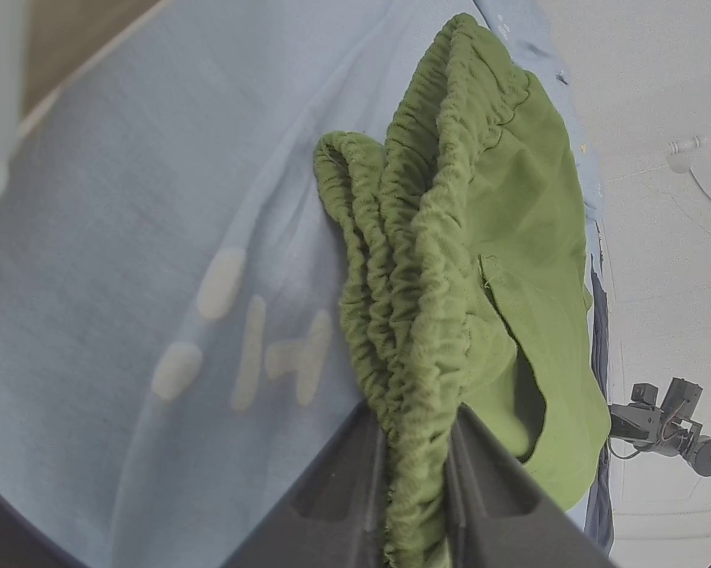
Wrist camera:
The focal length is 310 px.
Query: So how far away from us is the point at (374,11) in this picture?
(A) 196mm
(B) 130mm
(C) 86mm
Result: B
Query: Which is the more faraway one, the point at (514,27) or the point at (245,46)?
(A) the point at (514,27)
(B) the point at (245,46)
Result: A
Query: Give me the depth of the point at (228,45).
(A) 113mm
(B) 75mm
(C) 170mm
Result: B
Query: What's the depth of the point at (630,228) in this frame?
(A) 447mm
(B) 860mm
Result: B
